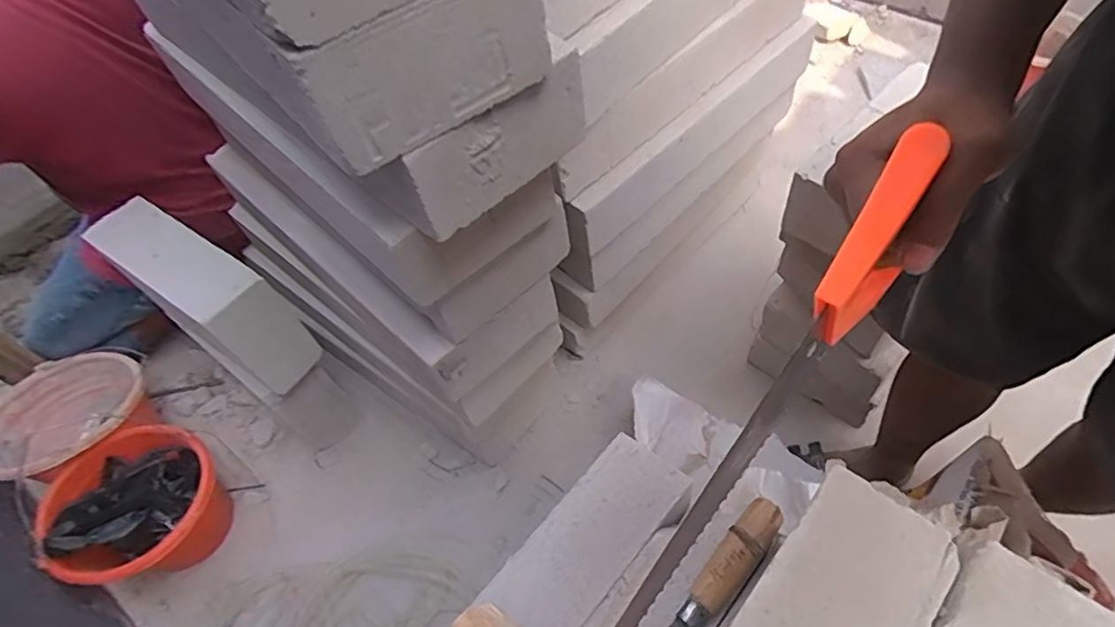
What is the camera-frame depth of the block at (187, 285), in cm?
94.2
